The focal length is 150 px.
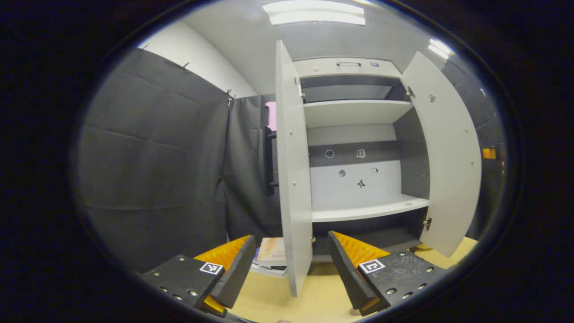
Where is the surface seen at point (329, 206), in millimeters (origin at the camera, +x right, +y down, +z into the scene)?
(190, 219, 597)

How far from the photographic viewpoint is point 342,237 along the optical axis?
0.129 metres

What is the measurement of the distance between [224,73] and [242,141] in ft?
4.934

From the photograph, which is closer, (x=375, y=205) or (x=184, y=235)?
(x=375, y=205)

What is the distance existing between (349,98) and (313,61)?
30.5 centimetres

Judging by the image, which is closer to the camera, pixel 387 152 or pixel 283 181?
pixel 283 181

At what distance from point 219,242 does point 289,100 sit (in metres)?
1.100

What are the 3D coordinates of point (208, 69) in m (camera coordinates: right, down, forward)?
(-0.992, -1.356, 1.235)

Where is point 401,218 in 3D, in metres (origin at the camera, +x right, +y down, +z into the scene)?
(0.610, 0.335, 0.531)

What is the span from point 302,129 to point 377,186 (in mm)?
578

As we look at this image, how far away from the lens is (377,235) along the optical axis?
509 millimetres

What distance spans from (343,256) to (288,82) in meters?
0.370

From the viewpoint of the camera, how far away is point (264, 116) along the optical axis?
1177 millimetres

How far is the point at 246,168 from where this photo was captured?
1.057 metres

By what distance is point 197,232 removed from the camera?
686 mm

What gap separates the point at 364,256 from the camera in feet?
0.271

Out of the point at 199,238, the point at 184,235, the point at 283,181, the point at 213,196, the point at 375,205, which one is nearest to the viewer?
the point at 283,181

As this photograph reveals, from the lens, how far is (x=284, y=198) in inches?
8.54

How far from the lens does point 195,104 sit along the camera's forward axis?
0.837m

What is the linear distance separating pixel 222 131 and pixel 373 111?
112.3cm

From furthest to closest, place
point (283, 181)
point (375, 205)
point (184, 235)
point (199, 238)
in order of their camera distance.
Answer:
1. point (199, 238)
2. point (184, 235)
3. point (375, 205)
4. point (283, 181)

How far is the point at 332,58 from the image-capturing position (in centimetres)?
47.9

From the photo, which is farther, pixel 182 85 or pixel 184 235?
pixel 182 85
